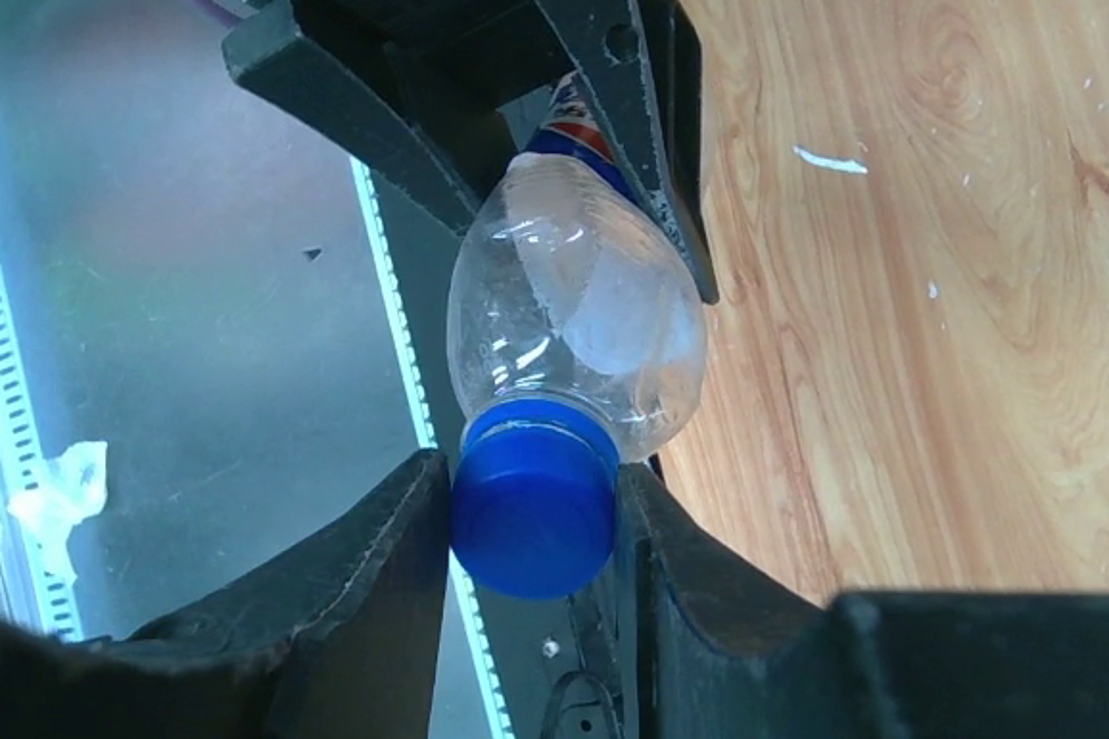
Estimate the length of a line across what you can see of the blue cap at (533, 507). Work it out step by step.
Actual size ≈ 3.4 cm
Edge pixels: (528, 598), (540, 400)
Size in pixels = sqrt((540 - 528)^2 + (598 - 400)^2) = 198 px
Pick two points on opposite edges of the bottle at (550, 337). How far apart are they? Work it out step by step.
Actual size ≈ 6.2 cm
Edge pixels: (448, 337), (705, 337)
Size in pixels = 705 - 448 = 257 px
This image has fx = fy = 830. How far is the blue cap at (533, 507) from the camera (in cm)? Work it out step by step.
Depth = focal length * actual size / size in pixels = 830 * 3.4 / 198 = 14.3 cm
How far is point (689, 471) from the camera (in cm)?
39.5
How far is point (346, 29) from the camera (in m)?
0.180
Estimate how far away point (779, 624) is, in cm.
7.5
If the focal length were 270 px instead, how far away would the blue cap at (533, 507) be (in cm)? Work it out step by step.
Depth = focal length * actual size / size in pixels = 270 * 3.4 / 198 = 4.6 cm
